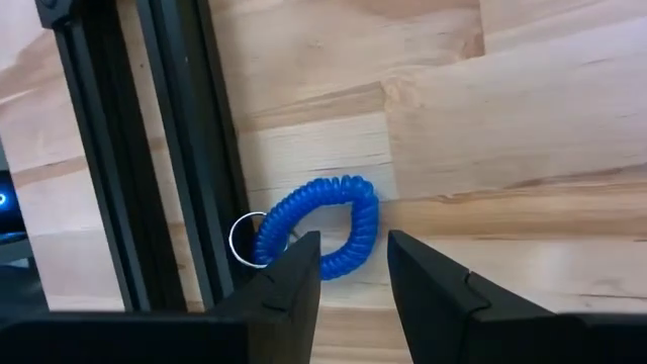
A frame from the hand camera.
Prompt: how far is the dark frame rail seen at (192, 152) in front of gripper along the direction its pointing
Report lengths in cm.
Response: 3.2cm

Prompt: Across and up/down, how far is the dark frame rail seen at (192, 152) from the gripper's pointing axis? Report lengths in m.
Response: 0.064m to the left / 0.023m up

